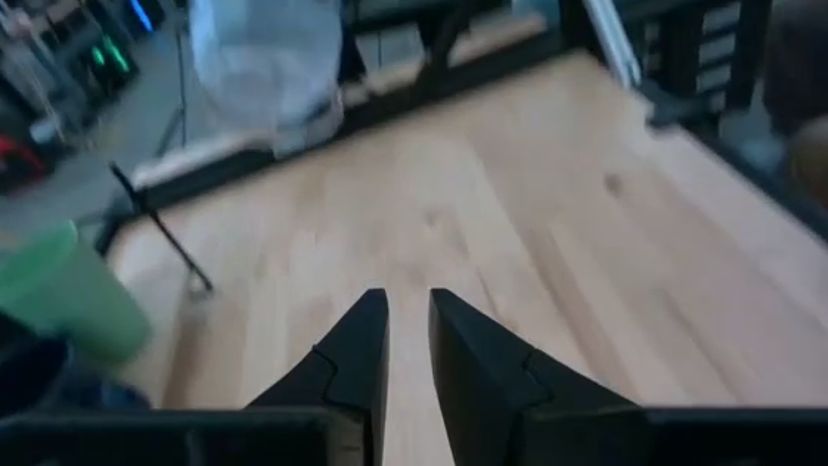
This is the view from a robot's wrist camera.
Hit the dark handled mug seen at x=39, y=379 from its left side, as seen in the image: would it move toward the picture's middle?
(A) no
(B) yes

(B)

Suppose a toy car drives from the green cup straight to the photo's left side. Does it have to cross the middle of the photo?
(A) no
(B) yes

(A)

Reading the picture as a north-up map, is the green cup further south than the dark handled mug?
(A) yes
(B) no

(B)

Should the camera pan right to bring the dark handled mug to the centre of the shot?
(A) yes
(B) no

(B)

